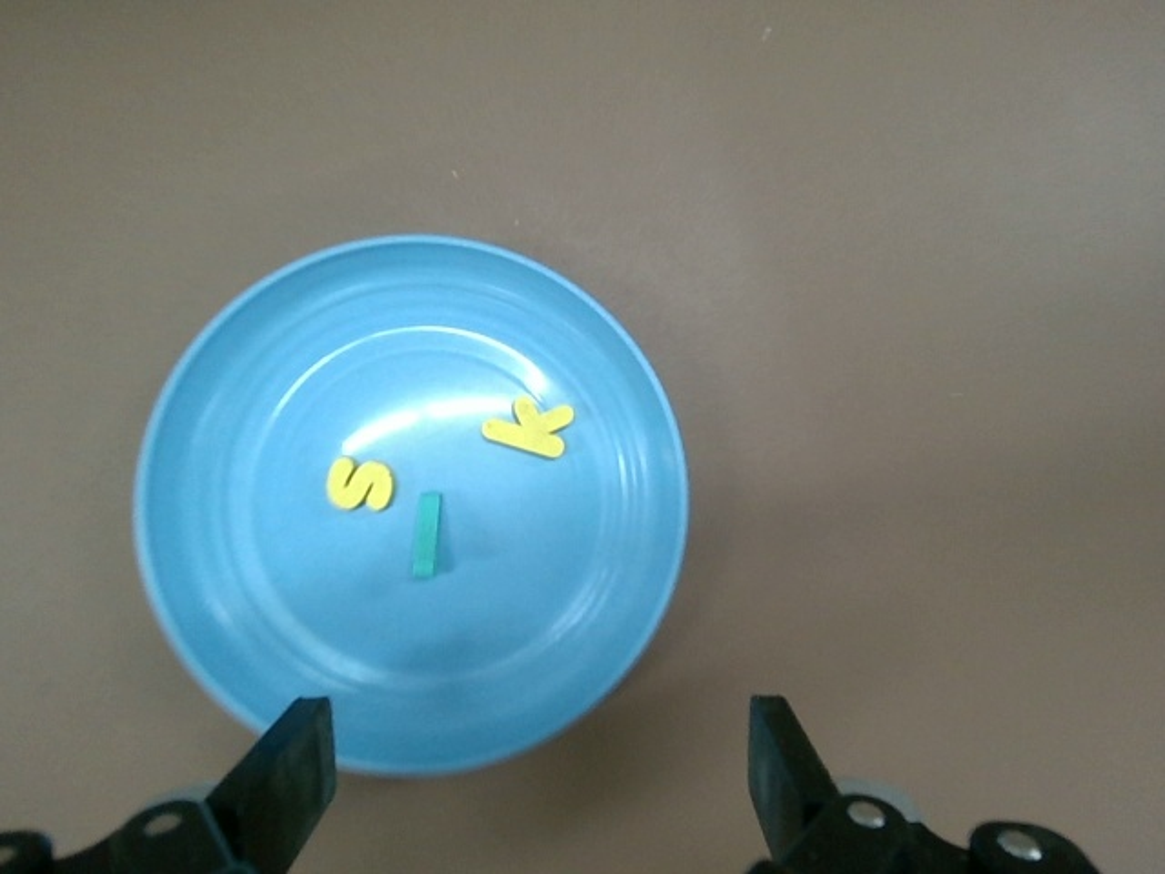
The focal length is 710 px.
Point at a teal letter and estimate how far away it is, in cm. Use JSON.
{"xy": [426, 536], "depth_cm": 26.9}
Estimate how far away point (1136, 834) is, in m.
0.322
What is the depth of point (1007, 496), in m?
0.316
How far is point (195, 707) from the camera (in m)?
0.268
